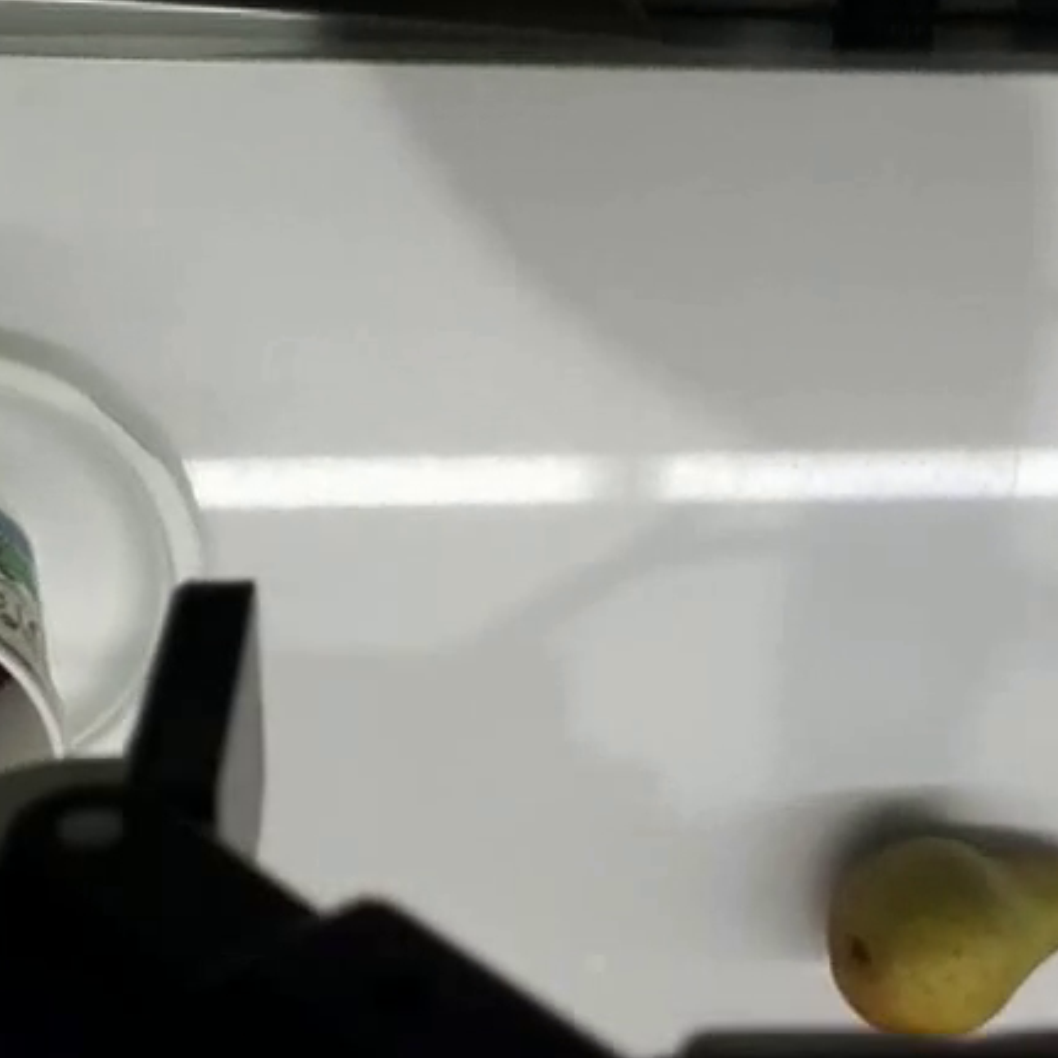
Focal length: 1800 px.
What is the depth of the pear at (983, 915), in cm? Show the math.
Actual size ≈ 5.3 cm
Edge pixels: (948, 836), (1016, 989)
Size in pixels = √((1016 - 948)² + (989 - 836)²) = 167 px
Distance from the camera = focal length · actual size / size in pixels = 1800 · 5.3 / 167 = 57.1 cm
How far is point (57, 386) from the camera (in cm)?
52.4
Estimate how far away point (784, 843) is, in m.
0.61
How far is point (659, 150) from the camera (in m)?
0.53
